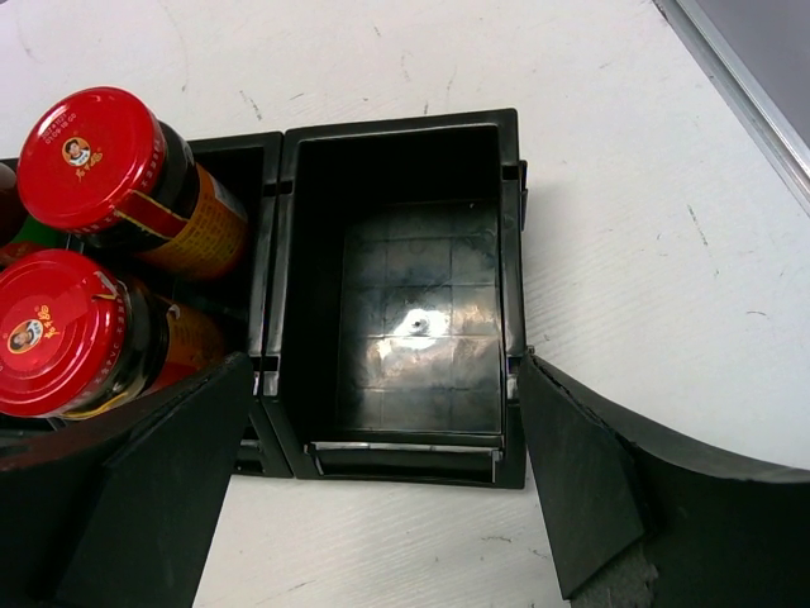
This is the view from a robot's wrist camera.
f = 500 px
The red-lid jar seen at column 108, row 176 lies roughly 14.4 centimeters from the fingertips.
